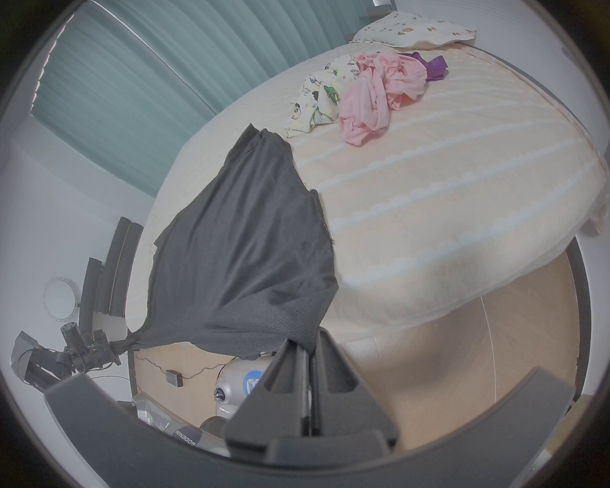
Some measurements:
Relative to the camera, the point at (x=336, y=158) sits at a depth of 26.5 cm.
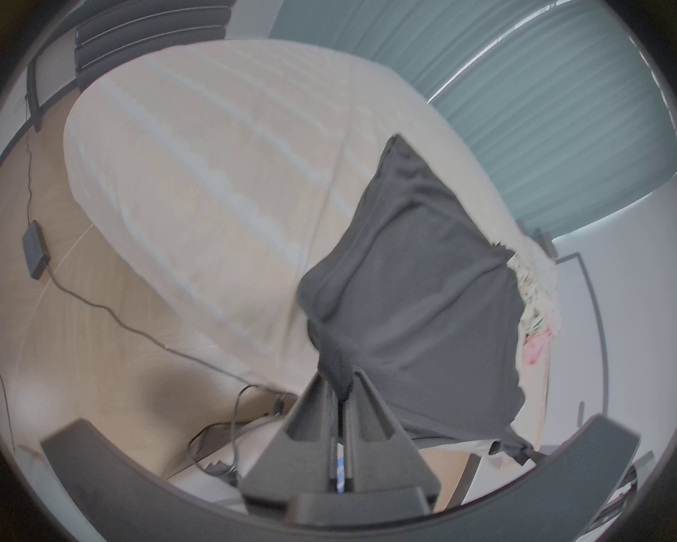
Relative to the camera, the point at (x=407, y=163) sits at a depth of 24.9 cm.
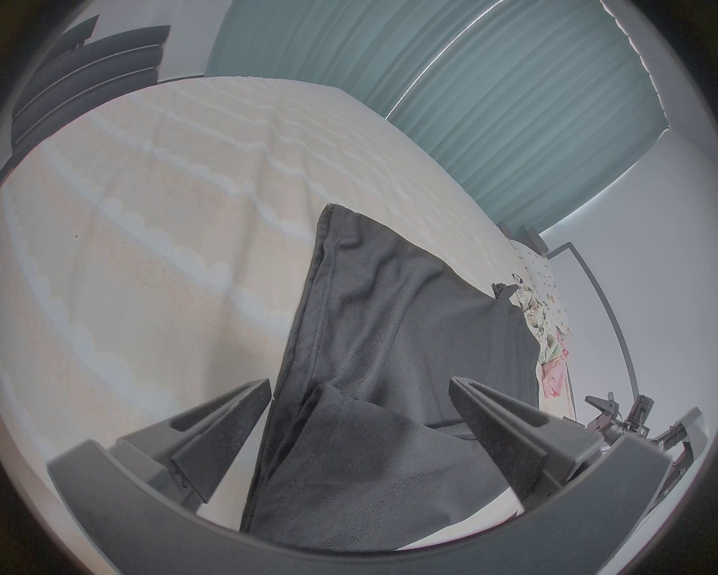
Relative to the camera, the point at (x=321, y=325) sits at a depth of 13.1 cm.
